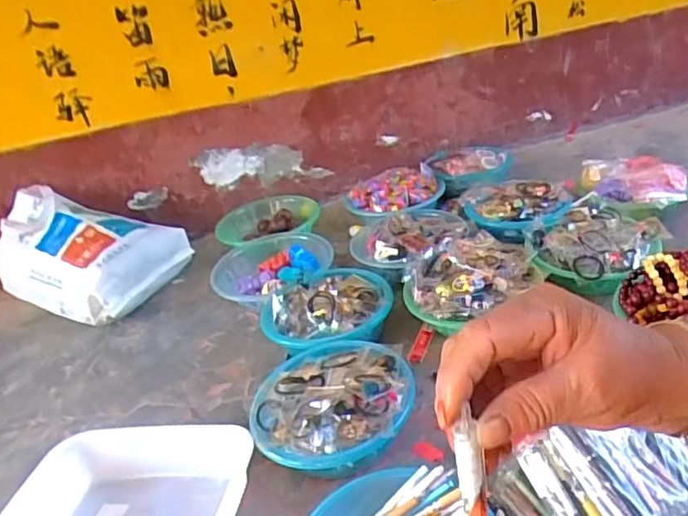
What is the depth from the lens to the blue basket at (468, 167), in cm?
147.4
